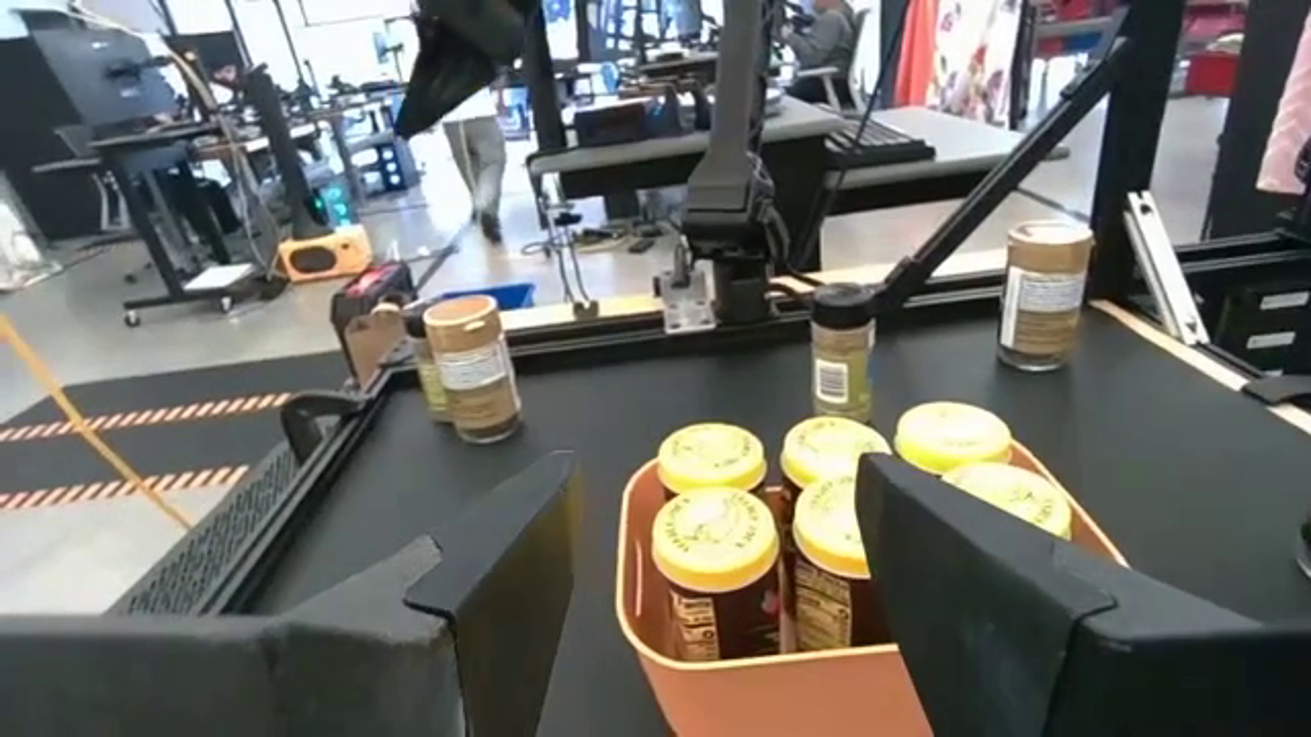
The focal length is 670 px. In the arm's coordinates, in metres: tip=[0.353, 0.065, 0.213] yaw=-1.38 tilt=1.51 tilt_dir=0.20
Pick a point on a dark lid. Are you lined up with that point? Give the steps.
Dark lid: pixel (844, 299)
Going straight down, the gripper lands: below the picture
Offset right in the picture: about 0.105 m
Offset up in the picture: about 0.362 m
Picture right, in the arm's axes = (cos(yaw), sin(yaw)) = (cos(-1.38), sin(-1.38)) = (0.190, -0.982)
Picture up, in the arm's axes = (-sin(yaw), cos(yaw)) = (0.982, 0.190)
Move = offset right * picture right + offset up * picture up = 0.105 * (0.190, -0.982) + 0.362 * (0.982, 0.190) = (0.375, -0.034) m
New position = tip + move = (0.353, 0.065) + (0.375, -0.034) = (0.728, 0.031) m
Distance to move = sqrt(0.375^2 + (-0.034)^2) = 0.377 m
Lined up (within 0.02 m)? 0.377 >= 0.02, so no
